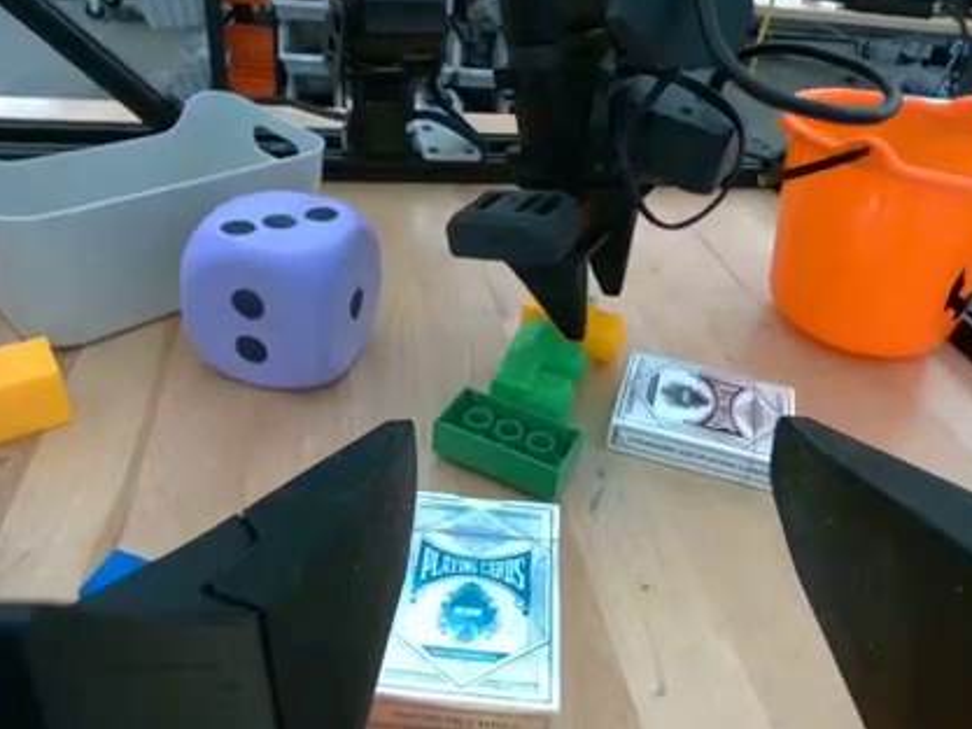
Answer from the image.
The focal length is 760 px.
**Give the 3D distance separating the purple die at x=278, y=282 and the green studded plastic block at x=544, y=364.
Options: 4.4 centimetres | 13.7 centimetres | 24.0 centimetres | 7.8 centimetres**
13.7 centimetres

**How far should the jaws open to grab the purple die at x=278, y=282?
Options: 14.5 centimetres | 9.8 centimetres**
9.8 centimetres

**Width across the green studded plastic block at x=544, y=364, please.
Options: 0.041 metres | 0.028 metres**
0.041 metres

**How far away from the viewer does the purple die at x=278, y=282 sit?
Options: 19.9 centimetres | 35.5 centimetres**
35.5 centimetres

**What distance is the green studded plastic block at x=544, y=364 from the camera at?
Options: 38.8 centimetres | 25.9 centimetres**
38.8 centimetres

